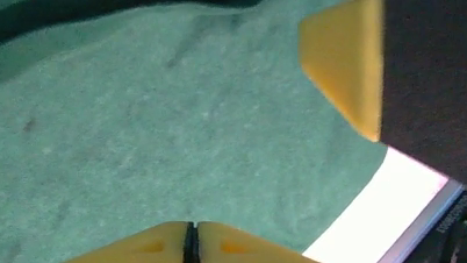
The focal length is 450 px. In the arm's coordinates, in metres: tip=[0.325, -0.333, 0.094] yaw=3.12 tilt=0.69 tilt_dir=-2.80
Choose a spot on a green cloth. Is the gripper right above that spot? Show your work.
Green cloth: pixel (106, 102)
Where the gripper would land: (52, 135)
Offset right in the picture ≈ 0.021 m
Offset up in the picture ≈ 0.007 m
Picture right, in the arm's axes = (cos(yaw), sin(yaw)) = (cos(3.12), sin(3.12)) = (-1.000, 0.022)
Picture up, in the arm's axes = (-sin(yaw), cos(yaw)) = (-0.022, -1.000)
Move = offset right × picture right + offset up × picture up = 0.021 × (-1.000, 0.022) + 0.007 × (-0.022, -1.000) = (-0.021, -0.007) m
Goal = tip + move = (0.325, -0.333) + (-0.021, -0.007) = (0.304, -0.340) m
Distance to move = √((-0.021)² + (-0.007)²) = 0.022 m
Lined up (within 0.02 m)? 0.022 ≥ 0.02, so no
